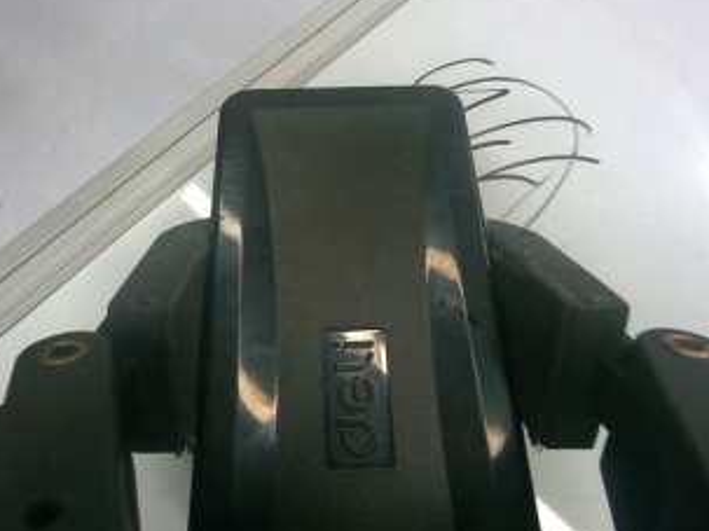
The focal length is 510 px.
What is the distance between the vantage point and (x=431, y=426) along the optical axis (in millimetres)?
71

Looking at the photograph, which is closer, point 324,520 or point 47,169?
point 324,520

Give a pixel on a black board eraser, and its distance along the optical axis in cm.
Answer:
(345,195), 8.6 cm

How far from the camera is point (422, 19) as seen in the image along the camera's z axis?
0.159m

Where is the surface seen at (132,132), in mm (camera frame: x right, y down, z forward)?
(-65, -39, 143)

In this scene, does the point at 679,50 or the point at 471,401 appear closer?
the point at 471,401

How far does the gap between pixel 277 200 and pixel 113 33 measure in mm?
120

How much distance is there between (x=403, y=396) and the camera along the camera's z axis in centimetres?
7.2

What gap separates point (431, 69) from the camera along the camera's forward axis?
0.492 ft

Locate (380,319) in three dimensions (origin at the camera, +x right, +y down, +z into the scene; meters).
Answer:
(0.004, 0.008, 0.077)

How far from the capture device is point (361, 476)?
0.067 metres

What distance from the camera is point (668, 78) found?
15.5 cm

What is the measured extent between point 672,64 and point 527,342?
5.01 inches

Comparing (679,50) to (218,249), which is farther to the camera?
(679,50)

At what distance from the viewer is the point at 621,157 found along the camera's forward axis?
0.141m

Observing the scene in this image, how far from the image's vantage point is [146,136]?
14.2 cm

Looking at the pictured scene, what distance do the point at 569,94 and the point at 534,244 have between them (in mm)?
84

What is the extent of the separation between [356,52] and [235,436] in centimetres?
12.0
